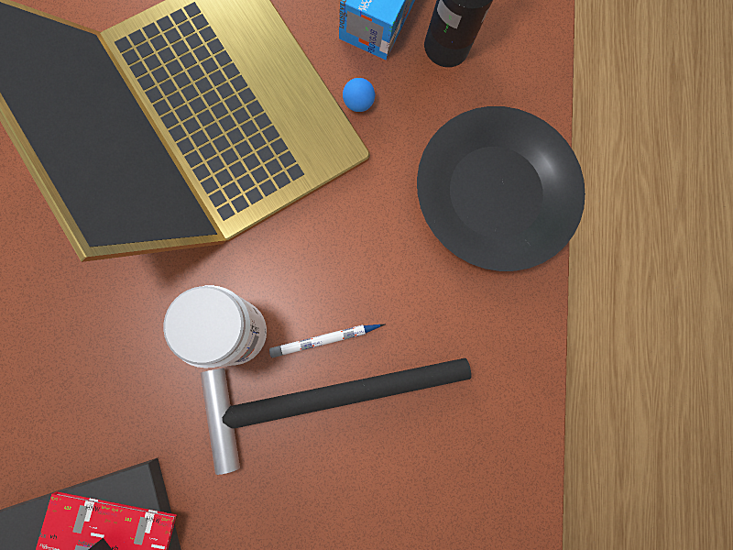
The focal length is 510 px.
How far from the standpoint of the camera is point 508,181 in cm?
64.3

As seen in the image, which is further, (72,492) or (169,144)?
(169,144)

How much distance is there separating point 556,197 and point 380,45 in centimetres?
28.9

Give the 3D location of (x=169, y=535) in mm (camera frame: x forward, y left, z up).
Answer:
(528, 202, -269)

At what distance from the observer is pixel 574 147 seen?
143.6cm

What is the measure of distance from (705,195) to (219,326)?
4.903 ft

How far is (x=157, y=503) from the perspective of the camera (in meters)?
0.532

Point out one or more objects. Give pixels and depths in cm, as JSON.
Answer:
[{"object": "laptop", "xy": [169, 123], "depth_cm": 61.5}, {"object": "marker", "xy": [322, 340], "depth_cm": 58.9}, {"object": "jar", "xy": [213, 327], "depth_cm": 44.8}, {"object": "ball", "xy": [358, 94], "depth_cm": 61.1}]

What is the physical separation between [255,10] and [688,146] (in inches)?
52.64

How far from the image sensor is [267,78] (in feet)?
2.078

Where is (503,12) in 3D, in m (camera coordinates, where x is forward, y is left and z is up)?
(0.684, -0.183, 0.350)

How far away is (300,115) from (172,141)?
157mm

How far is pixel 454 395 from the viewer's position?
602mm

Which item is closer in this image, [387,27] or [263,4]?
[387,27]

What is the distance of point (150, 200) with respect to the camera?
530mm

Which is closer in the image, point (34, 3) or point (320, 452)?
point (320, 452)

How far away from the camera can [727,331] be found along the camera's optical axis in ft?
4.542

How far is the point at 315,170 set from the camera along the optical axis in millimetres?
620
